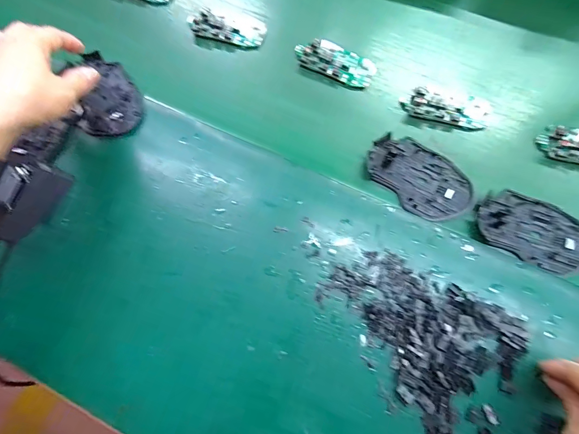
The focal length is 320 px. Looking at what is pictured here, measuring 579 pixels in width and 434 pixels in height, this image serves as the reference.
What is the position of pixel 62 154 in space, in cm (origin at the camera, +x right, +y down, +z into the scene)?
(-24.8, -6.9, 33.3)

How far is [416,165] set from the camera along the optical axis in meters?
0.352

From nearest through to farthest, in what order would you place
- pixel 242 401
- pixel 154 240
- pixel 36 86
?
pixel 36 86 < pixel 242 401 < pixel 154 240

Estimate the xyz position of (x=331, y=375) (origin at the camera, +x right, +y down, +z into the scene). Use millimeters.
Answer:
(37, 142, 288)

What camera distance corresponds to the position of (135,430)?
26.1 centimetres

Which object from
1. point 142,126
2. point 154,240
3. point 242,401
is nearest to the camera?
point 242,401

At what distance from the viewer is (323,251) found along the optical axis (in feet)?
1.037

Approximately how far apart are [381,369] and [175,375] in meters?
0.183

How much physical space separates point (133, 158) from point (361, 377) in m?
0.317

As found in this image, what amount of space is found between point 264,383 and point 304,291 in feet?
0.290

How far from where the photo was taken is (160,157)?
0.339 meters

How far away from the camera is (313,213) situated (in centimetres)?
32.7

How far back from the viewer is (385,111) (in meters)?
0.376

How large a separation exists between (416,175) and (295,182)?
13.3 centimetres

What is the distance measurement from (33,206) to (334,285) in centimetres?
27.4

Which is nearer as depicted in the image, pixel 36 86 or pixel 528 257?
pixel 36 86

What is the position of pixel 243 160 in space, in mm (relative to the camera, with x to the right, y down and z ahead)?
(-51, -62, 342)

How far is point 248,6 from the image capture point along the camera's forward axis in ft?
1.352

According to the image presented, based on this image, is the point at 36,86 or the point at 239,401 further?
the point at 239,401

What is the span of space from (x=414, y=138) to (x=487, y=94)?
11.2 cm

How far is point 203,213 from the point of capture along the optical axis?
0.324m

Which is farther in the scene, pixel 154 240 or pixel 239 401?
pixel 154 240

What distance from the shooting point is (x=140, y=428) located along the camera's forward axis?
0.859 ft
